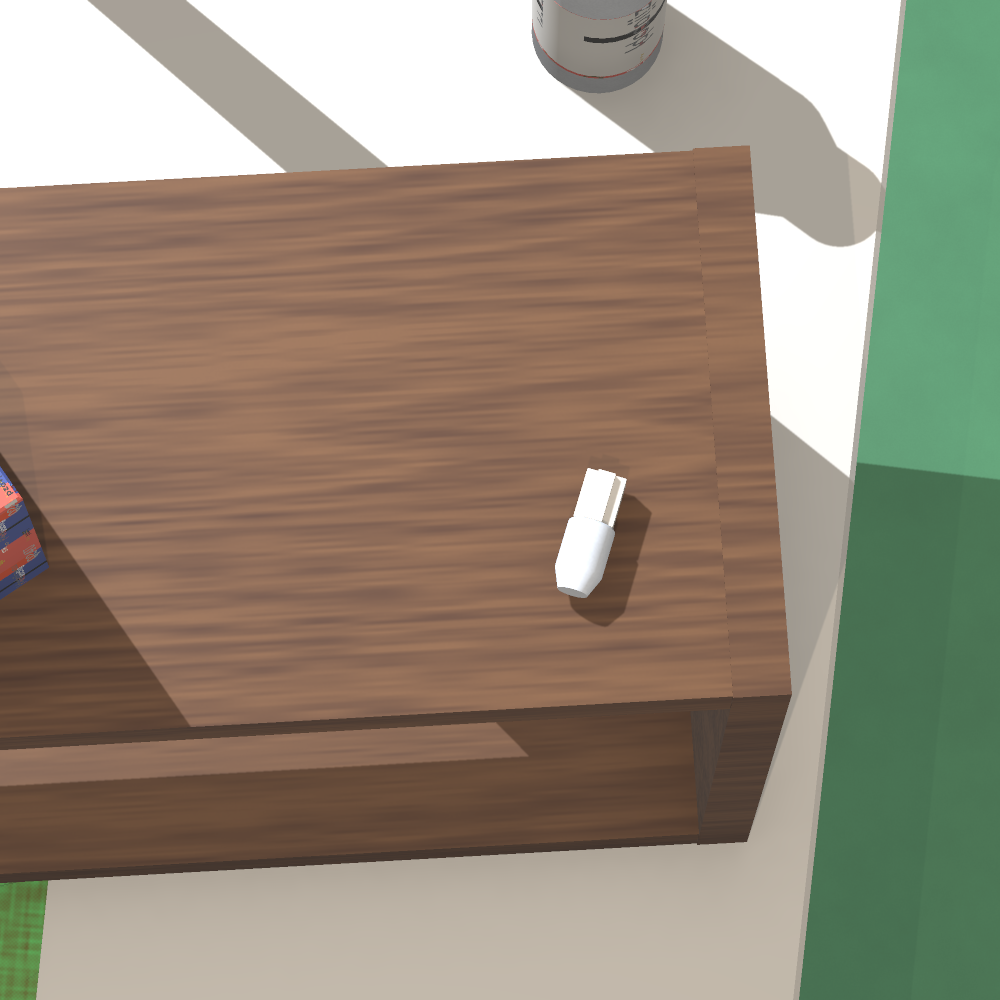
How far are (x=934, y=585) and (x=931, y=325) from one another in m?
0.142

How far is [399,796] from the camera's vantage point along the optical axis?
147.3cm

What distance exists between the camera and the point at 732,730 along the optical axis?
131.0 centimetres

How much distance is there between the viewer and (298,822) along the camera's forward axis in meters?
1.471

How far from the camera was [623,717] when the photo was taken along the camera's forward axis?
4.857ft

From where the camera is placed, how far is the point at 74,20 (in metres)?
1.561

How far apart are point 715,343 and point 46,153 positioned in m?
0.345

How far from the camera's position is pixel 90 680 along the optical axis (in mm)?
1268

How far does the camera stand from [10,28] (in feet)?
5.120

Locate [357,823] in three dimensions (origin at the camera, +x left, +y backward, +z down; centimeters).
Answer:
(4.7, -147.1, 10.7)

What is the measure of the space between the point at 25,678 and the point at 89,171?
1.063ft

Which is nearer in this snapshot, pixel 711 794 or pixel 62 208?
pixel 62 208

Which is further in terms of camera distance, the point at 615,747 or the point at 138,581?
the point at 615,747

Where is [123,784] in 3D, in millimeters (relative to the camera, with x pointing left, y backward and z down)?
(124, -1474, 94)

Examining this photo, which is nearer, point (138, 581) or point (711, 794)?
point (138, 581)

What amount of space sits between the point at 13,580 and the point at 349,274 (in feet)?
0.438

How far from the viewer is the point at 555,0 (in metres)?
1.487

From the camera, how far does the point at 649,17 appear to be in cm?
150.3

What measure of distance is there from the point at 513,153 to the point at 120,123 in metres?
0.137

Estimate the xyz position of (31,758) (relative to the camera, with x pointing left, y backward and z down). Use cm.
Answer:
(15.5, -147.6, 8.5)

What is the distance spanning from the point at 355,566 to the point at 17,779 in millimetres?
242
